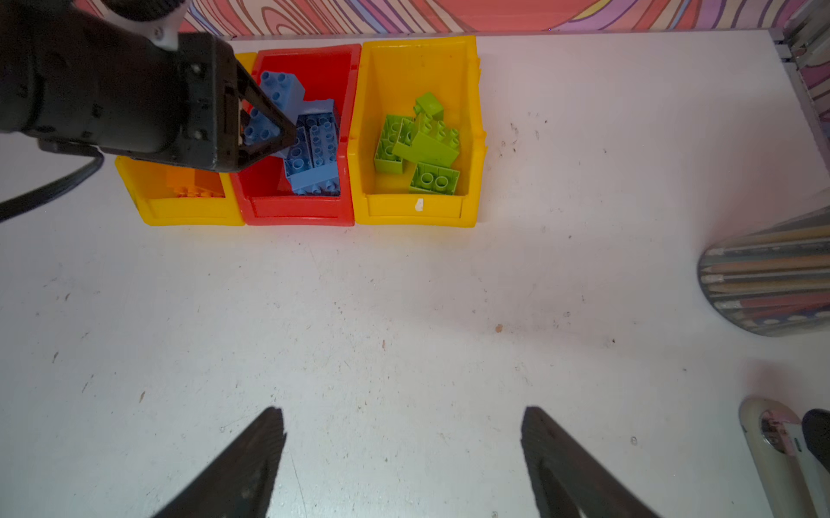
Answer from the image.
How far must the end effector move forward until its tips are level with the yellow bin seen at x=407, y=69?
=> That'd be 325 mm.
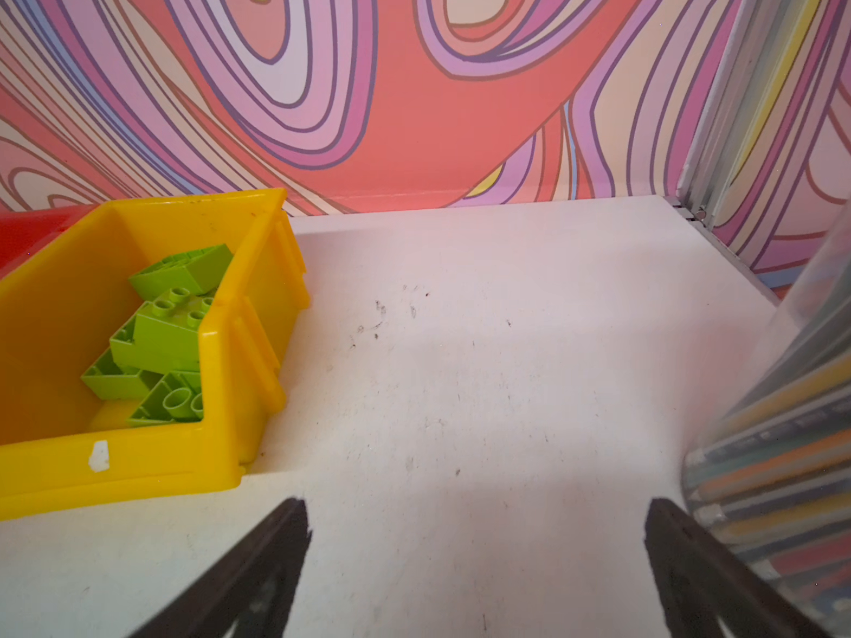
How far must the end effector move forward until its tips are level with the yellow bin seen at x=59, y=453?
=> That'd be 50 mm.
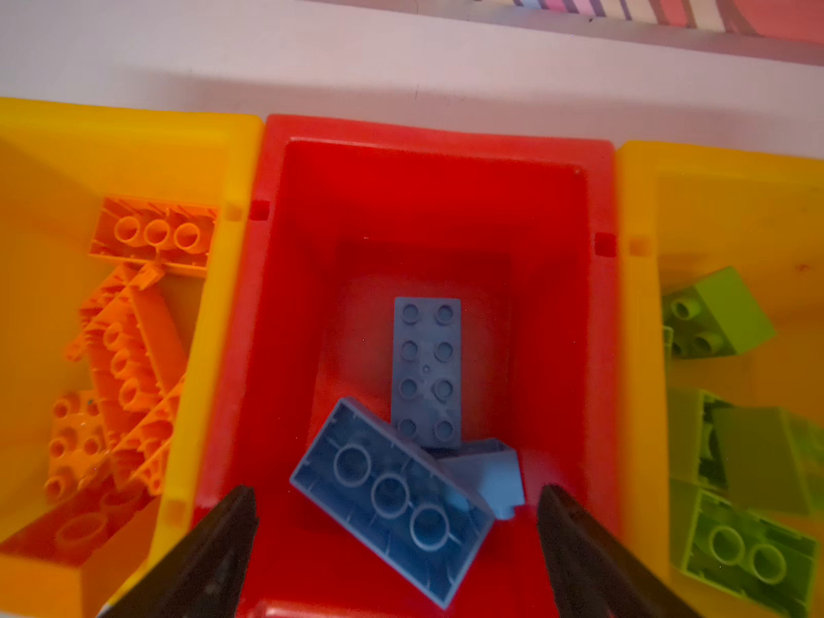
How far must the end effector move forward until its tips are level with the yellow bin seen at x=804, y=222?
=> That'd be 65 mm.
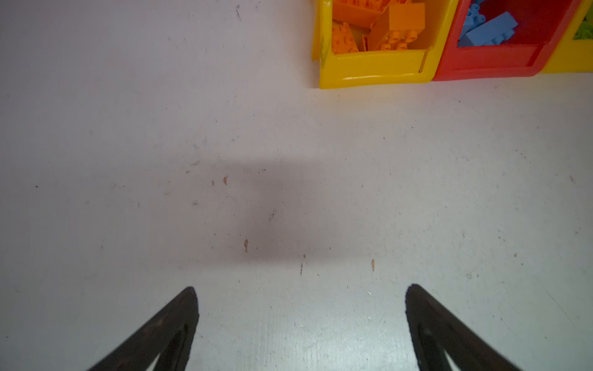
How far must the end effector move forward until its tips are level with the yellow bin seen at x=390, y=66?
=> That'd be 172 mm.
